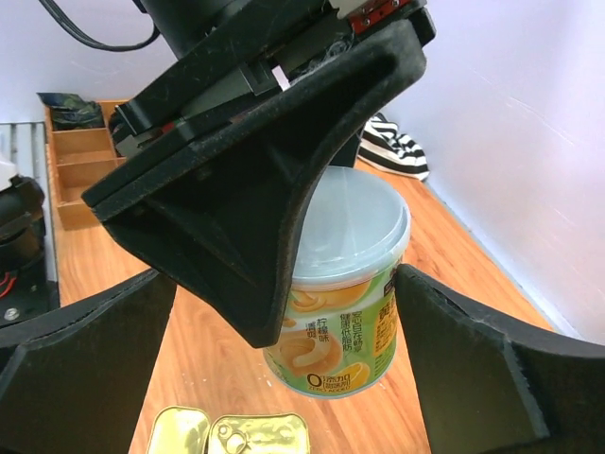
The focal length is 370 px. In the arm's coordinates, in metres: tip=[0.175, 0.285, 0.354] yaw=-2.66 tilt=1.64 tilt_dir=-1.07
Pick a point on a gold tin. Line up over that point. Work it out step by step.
Gold tin: at (282, 434)
Where the gripper would land: (283, 273)
Offset right in the picture ≈ 0.062 m
Offset up in the picture ≈ 0.017 m, ignoring height (the point only appears below the landing spot because of the viewpoint)
Picture right, in the arm's axes = (cos(yaw), sin(yaw)) = (cos(-2.66), sin(-2.66)) = (-0.886, -0.463)
Picture up, in the arm's axes = (-sin(yaw), cos(yaw)) = (0.463, -0.886)
Move = offset right × picture right + offset up × picture up = 0.062 × (-0.886, -0.463) + 0.017 × (0.463, -0.886) = (-0.047, -0.044) m
Target = tip + move = (0.175, 0.285) + (-0.047, -0.044) = (0.128, 0.241) m
Distance to move = √((-0.047)² + (-0.044)²) = 0.064 m
Lined up before the move (within 0.02 m)? 0.064 ≥ 0.02, so no
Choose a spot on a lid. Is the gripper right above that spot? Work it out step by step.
Lid: at (355, 227)
Where the gripper would land: (283, 273)
Offset right in the picture ≈ 0.024 m
Offset up in the picture ≈ 0.010 m
Picture right, in the arm's axes = (cos(yaw), sin(yaw)) = (cos(-2.66), sin(-2.66)) = (-0.886, -0.463)
Picture up, in the arm's axes = (-sin(yaw), cos(yaw)) = (0.463, -0.886)
Move = offset right × picture right + offset up × picture up = 0.024 × (-0.886, -0.463) + 0.010 × (0.463, -0.886) = (-0.017, -0.020) m
Target = tip + move = (0.175, 0.285) + (-0.017, -0.020) = (0.158, 0.265) m
Distance to move = √((-0.017)² + (-0.020)²) = 0.026 m
Lined up (within 0.02 m)? 0.026 ≥ 0.02, so no
